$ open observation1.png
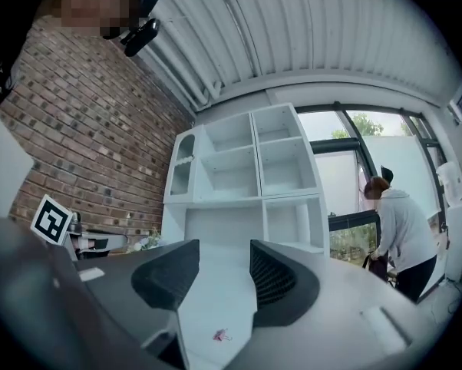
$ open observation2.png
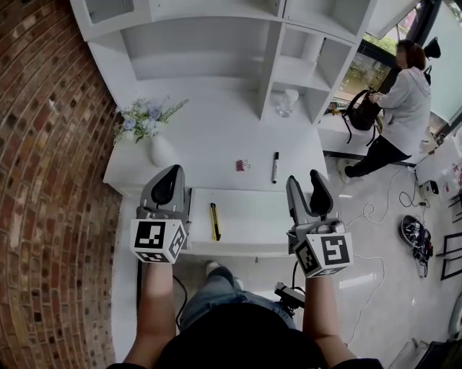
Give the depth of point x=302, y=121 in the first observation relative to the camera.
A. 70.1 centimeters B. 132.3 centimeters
B
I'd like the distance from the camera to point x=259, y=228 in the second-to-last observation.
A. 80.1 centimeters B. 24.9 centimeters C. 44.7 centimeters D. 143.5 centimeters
A
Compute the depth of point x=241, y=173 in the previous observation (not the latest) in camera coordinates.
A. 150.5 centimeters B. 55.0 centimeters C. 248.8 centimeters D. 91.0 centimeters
D
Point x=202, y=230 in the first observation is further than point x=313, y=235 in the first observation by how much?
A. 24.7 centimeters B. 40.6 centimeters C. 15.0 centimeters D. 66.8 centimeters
B
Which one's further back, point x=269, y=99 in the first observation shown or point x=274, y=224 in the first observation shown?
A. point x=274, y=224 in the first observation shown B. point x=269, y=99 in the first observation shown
B
